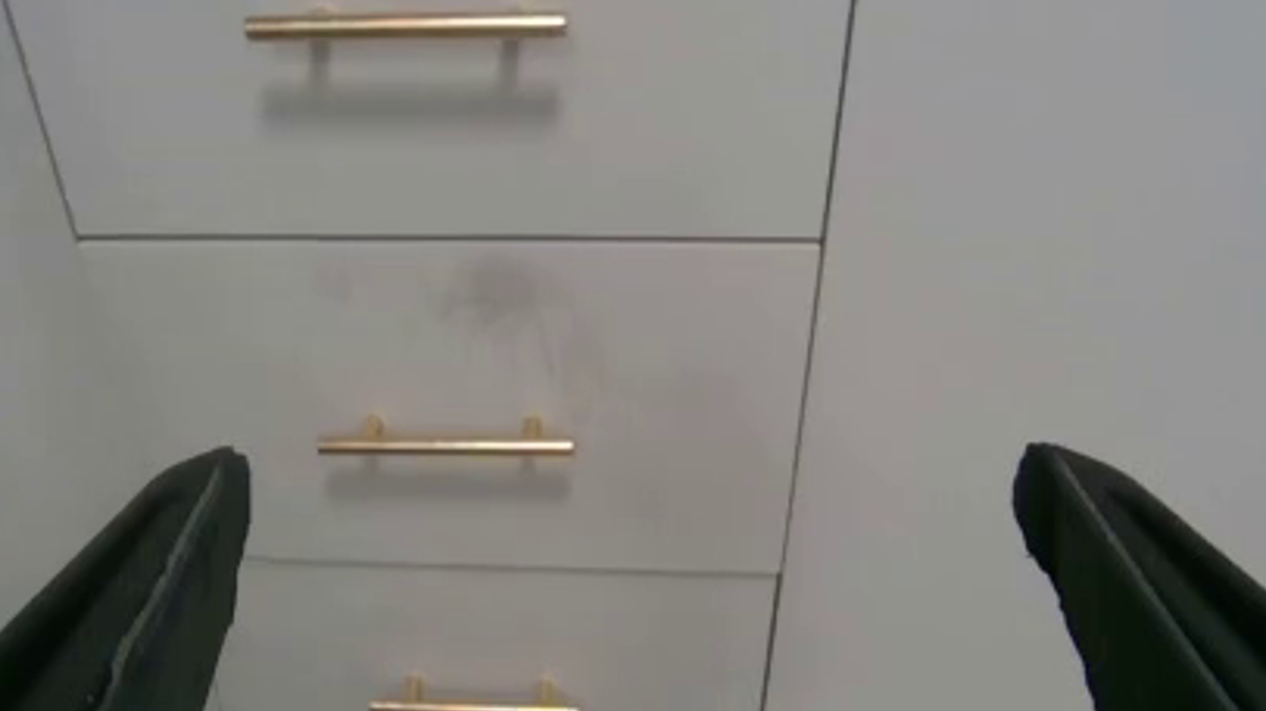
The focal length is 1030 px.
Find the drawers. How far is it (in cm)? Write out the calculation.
Position in the image: (459, 344)
Endpoints: (158, 402), (791, 411)
Size in pixels = sqrt((791 - 158)^2 + (411 - 402)^2) = 633 px
Actual size: about 38.2 cm
Distance = focal length * actual size / size in pixels = 1030 * 38.2 / 633 = 62.2 cm
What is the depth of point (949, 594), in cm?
67.9
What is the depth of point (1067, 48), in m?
0.474
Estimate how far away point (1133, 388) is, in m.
0.578
